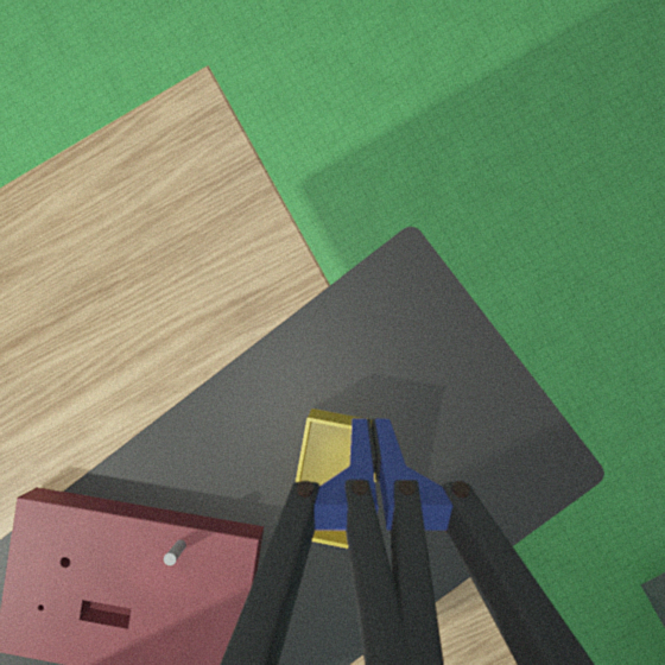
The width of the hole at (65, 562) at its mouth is 8 millimetres.
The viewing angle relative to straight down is 2°.
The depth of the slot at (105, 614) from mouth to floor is 12 millimetres.
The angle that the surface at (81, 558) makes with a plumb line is 90°.
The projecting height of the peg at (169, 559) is 17 millimetres.
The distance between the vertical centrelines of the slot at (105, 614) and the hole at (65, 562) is 47 millimetres.
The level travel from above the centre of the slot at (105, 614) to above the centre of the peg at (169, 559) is 76 millimetres.
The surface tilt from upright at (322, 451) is 90°.
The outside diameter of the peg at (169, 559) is 8 millimetres.
